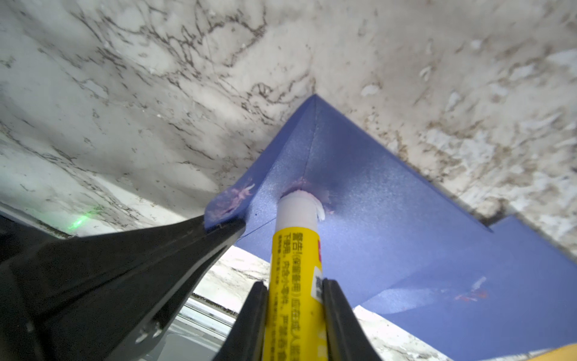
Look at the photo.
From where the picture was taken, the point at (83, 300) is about seven centimetres away.
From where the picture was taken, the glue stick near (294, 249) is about eight centimetres away.
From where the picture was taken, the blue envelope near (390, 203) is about eleven centimetres away.
